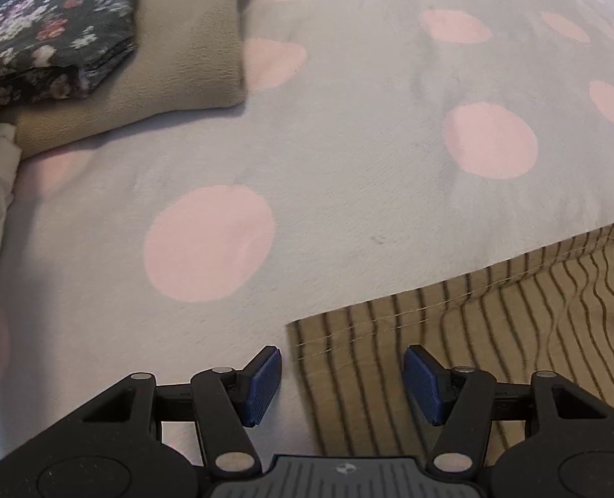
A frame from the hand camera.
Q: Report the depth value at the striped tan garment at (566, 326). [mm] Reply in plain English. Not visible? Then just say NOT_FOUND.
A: About 152 millimeters from the camera.
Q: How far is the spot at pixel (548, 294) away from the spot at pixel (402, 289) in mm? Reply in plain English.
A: Around 80 millimeters.
